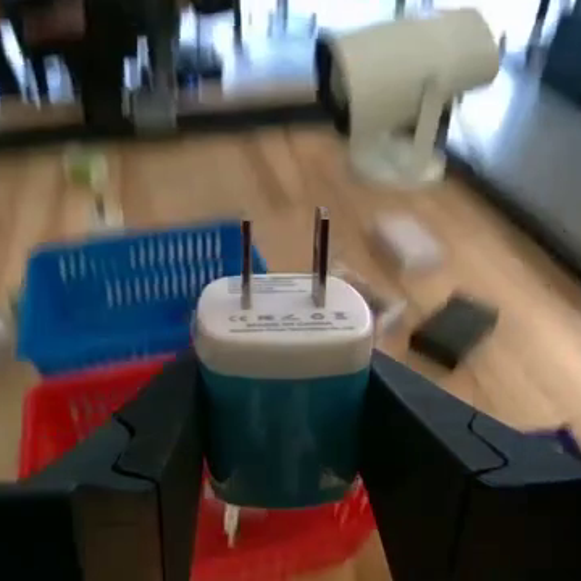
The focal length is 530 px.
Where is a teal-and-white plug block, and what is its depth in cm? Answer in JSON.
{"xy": [281, 323], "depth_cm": 8.8}
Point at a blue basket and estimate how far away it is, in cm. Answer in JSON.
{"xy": [113, 288], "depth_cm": 38.6}
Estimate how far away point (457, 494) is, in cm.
6.4
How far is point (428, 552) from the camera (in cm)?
7.3
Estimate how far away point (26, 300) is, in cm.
32.0
